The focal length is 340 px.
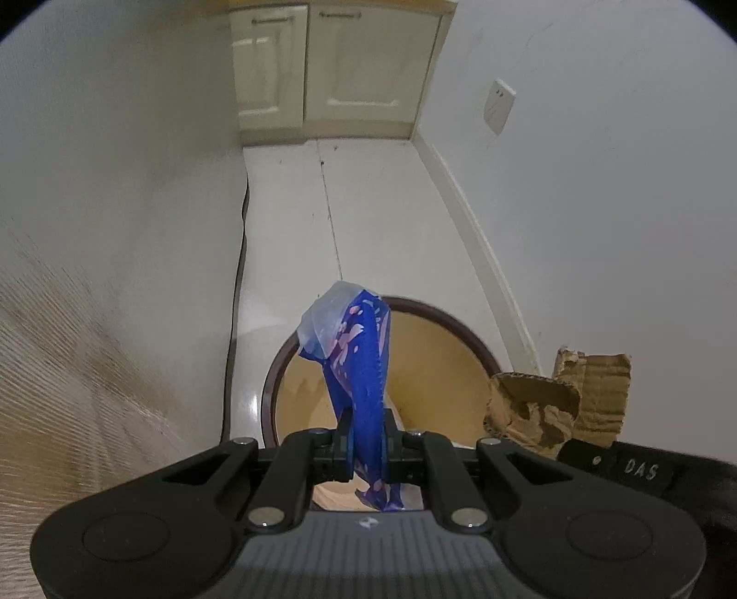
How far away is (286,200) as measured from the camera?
2.578 feet

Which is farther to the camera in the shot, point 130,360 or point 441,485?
point 130,360

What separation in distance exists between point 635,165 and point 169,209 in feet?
1.902

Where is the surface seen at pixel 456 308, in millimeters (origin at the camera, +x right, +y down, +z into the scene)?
(185, -59, 700)

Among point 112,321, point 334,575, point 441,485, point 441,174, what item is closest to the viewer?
point 334,575

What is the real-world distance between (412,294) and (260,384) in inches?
13.77

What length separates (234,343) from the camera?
1.942 feet

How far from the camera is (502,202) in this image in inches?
24.67

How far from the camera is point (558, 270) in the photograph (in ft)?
1.679

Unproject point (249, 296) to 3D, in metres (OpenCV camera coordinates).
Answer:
(-0.231, -0.080, 0.646)

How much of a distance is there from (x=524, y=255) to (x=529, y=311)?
0.346ft

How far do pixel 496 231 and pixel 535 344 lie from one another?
9.94 inches

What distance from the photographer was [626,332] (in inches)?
15.04

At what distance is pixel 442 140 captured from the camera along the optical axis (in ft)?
2.655

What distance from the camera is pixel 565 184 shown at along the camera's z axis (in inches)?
17.77

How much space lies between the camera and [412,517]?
0.060 m

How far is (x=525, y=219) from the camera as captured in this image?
22.51 inches

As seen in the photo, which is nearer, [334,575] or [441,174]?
[334,575]

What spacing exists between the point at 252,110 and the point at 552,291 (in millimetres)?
879

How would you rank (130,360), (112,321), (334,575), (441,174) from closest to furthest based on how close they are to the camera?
(334,575), (112,321), (130,360), (441,174)

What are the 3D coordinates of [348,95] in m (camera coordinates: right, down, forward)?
(-0.054, -0.692, 0.809)

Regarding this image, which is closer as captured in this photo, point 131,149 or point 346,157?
point 131,149

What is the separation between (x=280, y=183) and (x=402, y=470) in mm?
876
